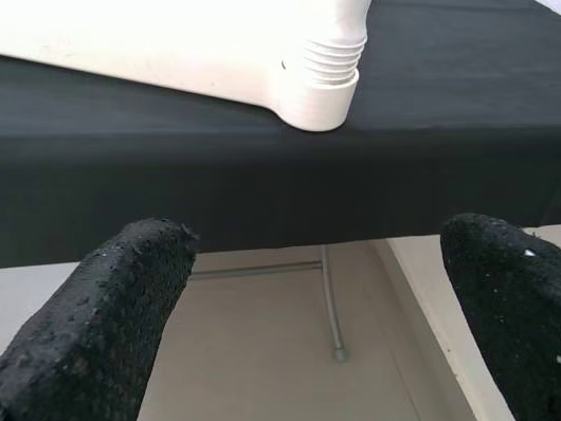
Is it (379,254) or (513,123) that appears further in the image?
(379,254)

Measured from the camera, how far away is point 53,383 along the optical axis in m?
0.055

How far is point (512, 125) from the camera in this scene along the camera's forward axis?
1.051 feet

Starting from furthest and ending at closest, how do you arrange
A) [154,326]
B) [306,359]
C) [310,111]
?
[306,359]
[310,111]
[154,326]

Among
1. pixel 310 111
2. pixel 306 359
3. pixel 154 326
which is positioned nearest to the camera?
pixel 154 326

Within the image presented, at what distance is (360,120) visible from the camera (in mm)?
293

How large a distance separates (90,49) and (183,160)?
0.101 meters

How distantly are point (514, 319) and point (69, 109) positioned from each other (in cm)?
27.0

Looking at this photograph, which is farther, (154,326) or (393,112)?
(393,112)

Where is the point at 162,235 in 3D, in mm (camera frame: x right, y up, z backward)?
(-24, -5, -88)

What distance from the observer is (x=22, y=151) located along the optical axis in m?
0.246

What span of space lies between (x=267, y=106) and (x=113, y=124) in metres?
0.099

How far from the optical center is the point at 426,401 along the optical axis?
2.707 ft

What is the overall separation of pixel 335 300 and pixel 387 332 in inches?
4.94

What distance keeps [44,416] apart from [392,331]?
916 millimetres

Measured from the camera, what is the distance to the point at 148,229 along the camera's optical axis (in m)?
0.087

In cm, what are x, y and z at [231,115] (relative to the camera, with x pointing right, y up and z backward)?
(-3.2, 6.2, -28.0)

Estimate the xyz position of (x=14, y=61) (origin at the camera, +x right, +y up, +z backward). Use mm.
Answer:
(-185, 103, -294)

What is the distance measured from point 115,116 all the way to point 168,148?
0.040m

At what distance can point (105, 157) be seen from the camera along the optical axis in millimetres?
256

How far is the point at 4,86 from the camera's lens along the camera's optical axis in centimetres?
27.4

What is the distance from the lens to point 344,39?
23.7cm

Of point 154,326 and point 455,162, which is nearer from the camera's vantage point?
point 154,326
